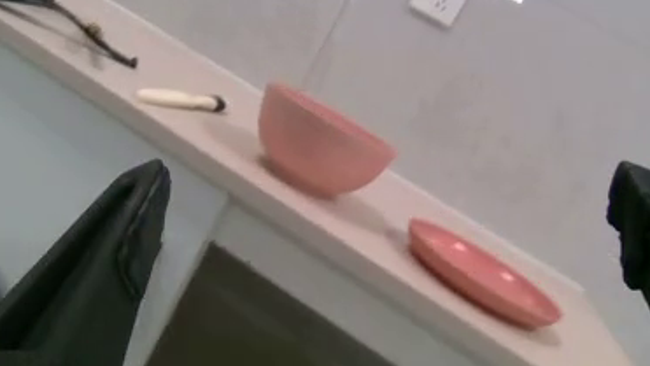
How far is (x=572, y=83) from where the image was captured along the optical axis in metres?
0.949

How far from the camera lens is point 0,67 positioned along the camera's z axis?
0.552 meters

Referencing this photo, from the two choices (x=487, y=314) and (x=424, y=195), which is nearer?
(x=487, y=314)

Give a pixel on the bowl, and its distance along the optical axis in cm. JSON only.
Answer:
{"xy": [319, 140], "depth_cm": 49.9}

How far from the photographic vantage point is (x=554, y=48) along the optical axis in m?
0.956

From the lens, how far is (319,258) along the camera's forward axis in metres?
0.455

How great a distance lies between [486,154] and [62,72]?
70.1 cm

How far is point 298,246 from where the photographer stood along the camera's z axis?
0.461 meters

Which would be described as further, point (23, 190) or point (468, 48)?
point (468, 48)

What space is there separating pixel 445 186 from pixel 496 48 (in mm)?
256

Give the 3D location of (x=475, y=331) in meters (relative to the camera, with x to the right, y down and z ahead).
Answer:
(0.110, 0.110, 0.415)

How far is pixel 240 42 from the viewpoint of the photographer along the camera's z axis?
1.133m

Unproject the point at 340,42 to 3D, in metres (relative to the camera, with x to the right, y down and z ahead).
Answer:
(0.029, -0.260, 1.069)

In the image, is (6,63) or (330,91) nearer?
(6,63)

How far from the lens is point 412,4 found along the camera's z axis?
40.48 inches

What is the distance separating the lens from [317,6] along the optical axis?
1.082 meters

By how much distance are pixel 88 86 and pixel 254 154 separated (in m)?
0.160

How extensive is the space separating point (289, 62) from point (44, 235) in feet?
2.133
